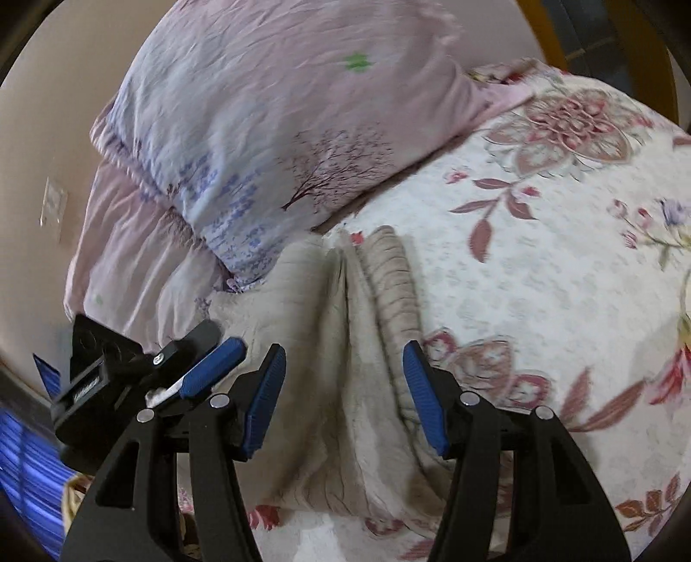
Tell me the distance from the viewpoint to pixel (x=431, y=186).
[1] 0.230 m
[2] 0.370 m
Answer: 1
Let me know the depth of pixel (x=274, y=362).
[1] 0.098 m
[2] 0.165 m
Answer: 1
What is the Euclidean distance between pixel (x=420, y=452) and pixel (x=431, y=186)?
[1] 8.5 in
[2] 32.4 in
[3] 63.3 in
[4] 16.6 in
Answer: 1
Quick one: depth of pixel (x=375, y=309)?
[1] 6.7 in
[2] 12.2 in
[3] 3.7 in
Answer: 1
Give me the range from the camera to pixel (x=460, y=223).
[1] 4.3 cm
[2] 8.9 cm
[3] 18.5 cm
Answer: 3
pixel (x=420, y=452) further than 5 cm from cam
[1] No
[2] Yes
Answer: 2
